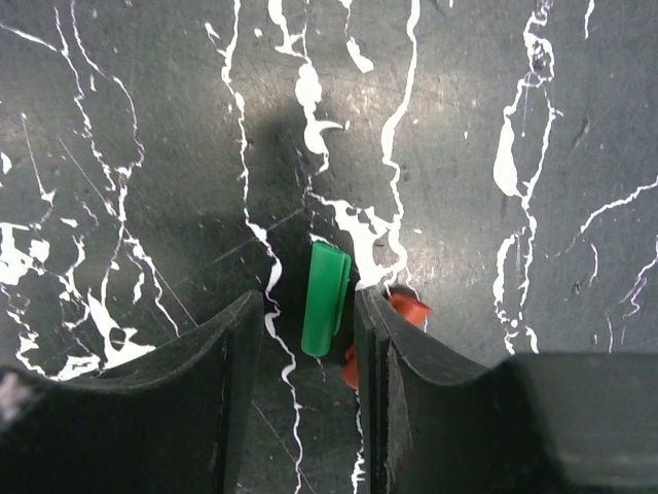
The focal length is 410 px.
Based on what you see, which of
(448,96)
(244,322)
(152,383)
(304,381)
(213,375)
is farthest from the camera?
(304,381)

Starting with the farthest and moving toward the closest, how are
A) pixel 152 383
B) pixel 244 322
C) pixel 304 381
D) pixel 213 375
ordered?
1. pixel 304 381
2. pixel 244 322
3. pixel 213 375
4. pixel 152 383

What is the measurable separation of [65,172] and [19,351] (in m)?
0.072

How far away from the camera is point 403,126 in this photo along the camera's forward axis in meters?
0.139

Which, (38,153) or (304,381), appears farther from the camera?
(304,381)

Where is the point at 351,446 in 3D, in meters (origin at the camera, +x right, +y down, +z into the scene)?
(0.009, 0.084, 0.173)

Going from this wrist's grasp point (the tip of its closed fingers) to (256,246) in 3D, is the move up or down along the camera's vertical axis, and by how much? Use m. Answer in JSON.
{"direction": "up", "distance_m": 0.018}

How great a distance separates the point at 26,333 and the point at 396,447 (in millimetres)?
145

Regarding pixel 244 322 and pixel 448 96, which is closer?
pixel 244 322

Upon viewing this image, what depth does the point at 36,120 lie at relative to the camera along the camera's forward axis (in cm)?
13.0

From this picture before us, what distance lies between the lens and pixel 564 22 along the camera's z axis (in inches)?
5.26

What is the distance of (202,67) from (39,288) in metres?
0.098

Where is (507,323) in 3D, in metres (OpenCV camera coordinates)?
(0.072, 0.029, 0.163)

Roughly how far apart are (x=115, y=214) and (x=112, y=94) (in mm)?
40

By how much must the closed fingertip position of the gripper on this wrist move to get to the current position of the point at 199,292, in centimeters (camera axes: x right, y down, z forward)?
(-4.0, -0.1, 0.1)

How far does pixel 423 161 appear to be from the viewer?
0.469 ft

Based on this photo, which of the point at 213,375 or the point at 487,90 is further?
the point at 487,90

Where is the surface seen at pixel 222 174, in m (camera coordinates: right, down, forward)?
(-0.037, -0.026, 0.139)

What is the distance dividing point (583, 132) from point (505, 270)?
5.7 centimetres

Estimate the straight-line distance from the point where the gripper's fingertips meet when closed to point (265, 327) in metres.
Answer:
0.022

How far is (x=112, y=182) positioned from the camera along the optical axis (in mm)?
137

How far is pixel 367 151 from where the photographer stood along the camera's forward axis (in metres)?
0.141

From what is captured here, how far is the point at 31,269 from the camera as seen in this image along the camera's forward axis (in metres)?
0.143

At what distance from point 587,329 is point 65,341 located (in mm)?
208

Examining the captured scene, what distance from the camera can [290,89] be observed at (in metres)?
0.133

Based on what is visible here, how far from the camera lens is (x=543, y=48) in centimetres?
13.5

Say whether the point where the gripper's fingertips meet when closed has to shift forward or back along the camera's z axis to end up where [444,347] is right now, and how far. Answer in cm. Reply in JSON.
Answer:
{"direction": "back", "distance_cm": 6.0}
